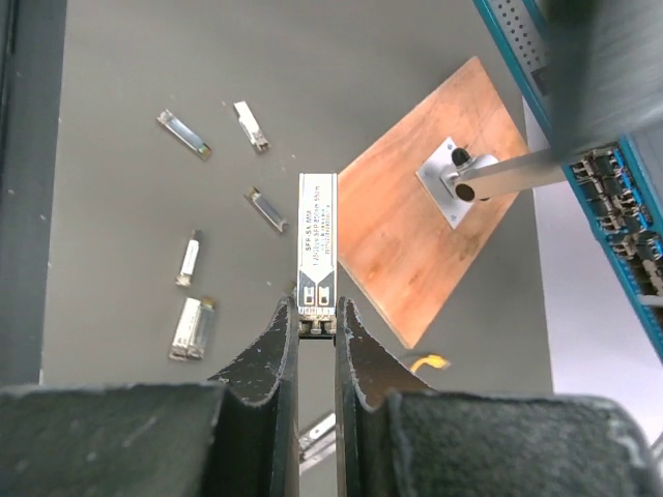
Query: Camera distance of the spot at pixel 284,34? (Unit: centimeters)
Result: The depth is 47.9 centimetres.
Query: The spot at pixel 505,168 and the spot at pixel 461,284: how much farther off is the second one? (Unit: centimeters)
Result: by 11.8 centimetres
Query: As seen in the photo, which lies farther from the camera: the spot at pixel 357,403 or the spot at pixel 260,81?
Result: The more distant is the spot at pixel 260,81.
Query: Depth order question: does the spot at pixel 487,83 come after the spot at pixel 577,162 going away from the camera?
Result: Yes.
